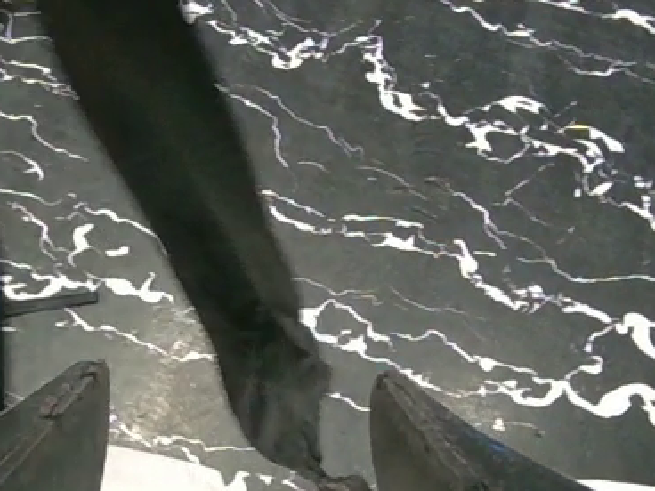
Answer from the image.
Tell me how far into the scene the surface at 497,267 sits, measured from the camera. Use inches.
17
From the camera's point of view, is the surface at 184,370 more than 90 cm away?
Nope.
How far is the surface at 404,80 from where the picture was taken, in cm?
48
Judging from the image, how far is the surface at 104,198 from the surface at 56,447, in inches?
13
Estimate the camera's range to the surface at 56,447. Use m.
0.10
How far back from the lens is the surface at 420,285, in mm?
422
